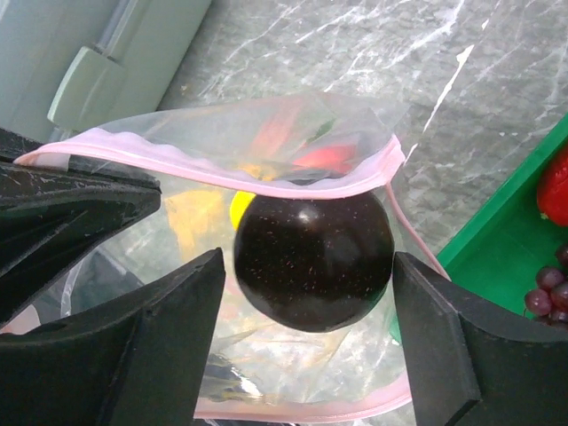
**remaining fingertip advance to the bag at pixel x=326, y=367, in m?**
0.053 meters.

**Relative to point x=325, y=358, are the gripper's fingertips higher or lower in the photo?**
Higher.

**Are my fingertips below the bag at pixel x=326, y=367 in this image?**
No.

